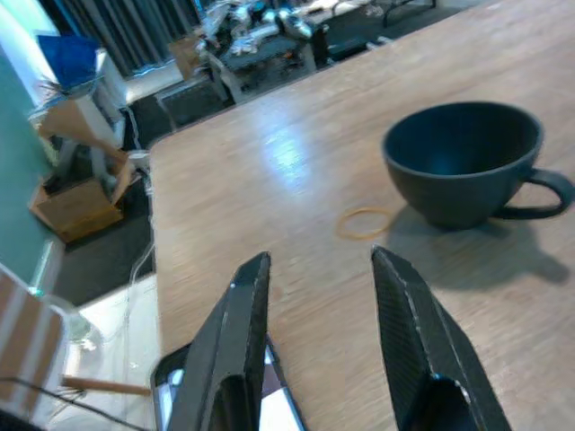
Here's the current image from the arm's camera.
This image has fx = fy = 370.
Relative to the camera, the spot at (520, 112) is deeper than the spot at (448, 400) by 178 mm.
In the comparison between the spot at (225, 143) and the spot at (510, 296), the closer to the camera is the spot at (510, 296).
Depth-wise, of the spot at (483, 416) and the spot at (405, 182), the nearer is the spot at (483, 416).
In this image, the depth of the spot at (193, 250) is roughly 341 mm.
